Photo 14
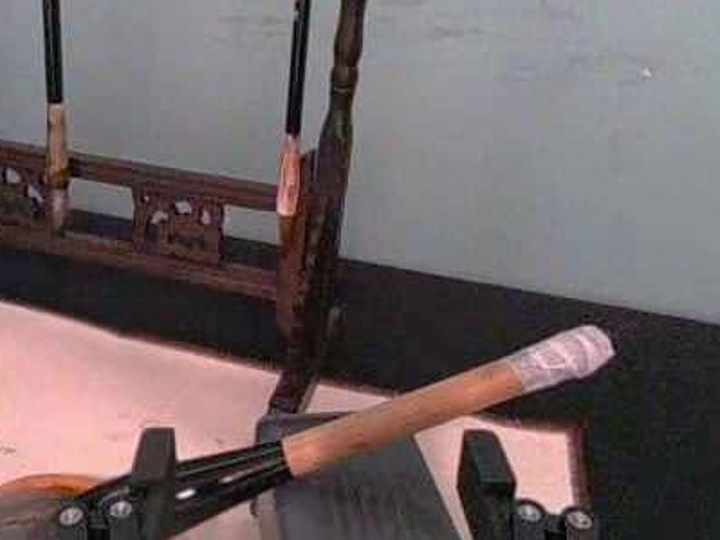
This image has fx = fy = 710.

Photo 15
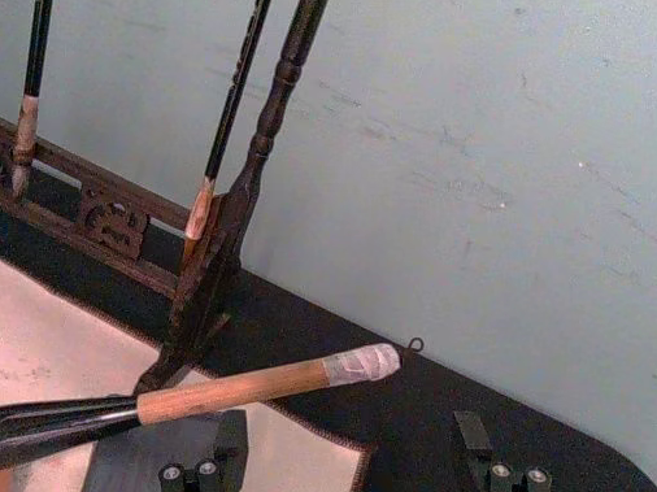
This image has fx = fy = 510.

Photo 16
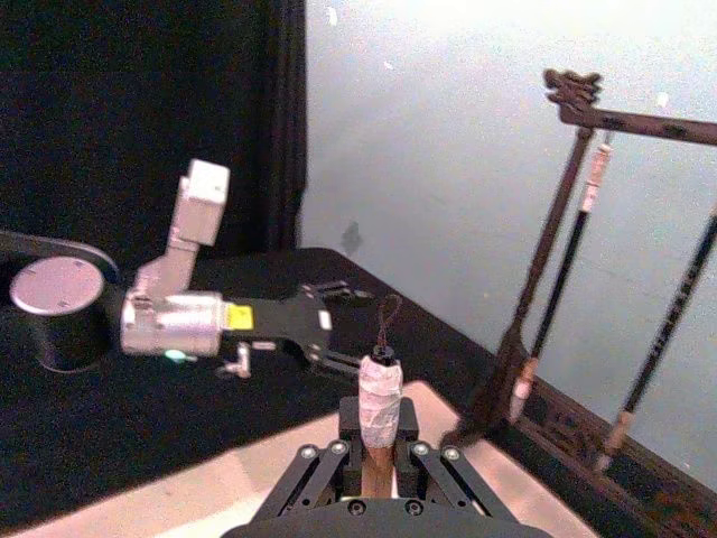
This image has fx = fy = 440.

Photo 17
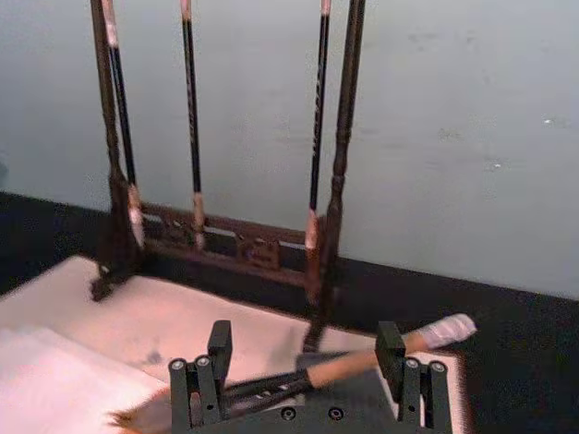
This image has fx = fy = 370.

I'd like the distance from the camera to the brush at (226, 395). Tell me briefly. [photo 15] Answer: It's roughly 21.9 cm from the lens.
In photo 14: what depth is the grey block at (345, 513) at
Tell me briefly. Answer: Looks like 24.1 cm.
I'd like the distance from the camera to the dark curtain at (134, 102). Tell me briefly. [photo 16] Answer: The depth is 78.4 cm.
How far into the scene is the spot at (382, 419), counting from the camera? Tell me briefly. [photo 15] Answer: I'd say 36.9 cm.
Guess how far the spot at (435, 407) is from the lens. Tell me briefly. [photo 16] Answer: Estimated at 51.7 cm.
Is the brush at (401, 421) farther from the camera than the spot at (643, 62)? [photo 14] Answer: no
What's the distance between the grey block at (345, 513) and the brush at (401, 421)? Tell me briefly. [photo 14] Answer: 3.6 cm or so.
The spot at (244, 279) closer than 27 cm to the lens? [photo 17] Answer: no
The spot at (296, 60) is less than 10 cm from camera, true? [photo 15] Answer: no
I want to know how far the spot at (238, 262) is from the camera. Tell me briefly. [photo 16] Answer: It's roughly 85.8 cm from the lens.
